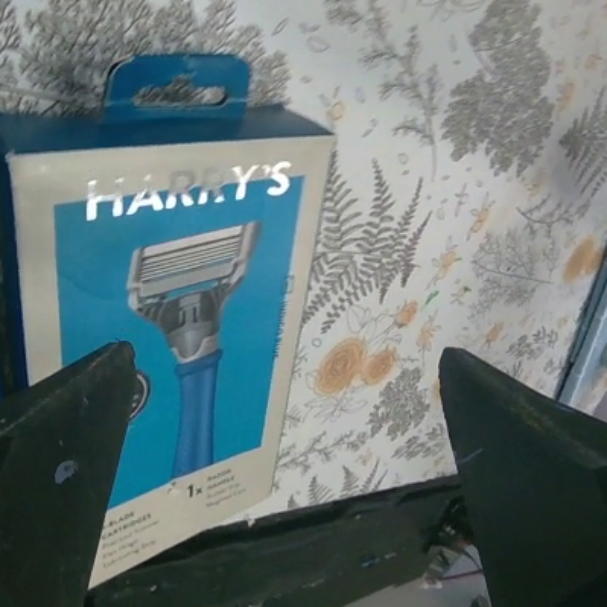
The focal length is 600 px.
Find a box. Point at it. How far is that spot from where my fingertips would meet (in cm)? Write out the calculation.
Where the fingertips would meet: pixel (285, 359), depth ≈ 14.9 cm
Box: pixel (162, 219), depth ≈ 18.7 cm
Forward = object depth − fingertip depth = 18.7 − 14.9 = 3.8 cm
Right of the fingertips ≈ -3.9 cm
Down from the fingertips ≈ -3.9 cm
Distance = √(forward² + right² + down²) = √(3.8² + (-3.9)² + (-3.9)²) = 6.7 cm
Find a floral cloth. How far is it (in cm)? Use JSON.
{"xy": [490, 61], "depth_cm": 31.3}
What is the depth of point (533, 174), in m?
0.401
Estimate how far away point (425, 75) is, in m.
0.286
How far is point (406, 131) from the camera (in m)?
0.296
